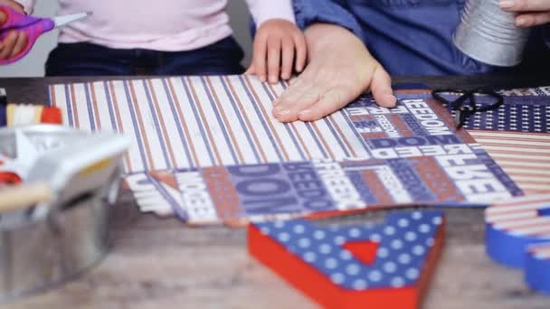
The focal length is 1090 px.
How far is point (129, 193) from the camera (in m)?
1.113
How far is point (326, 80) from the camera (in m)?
1.384
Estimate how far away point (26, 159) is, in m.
1.029
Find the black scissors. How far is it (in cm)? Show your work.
Pixel: (468, 103)
Endpoints: (433, 98), (503, 103)
Size in the image = √((503 - 433)² + (103 - 98)²) = 70 px
True size ≈ 8.5 cm
Depth = focal length · true size / size in the image = 1090 · 8.5 / 70 = 132.4 cm
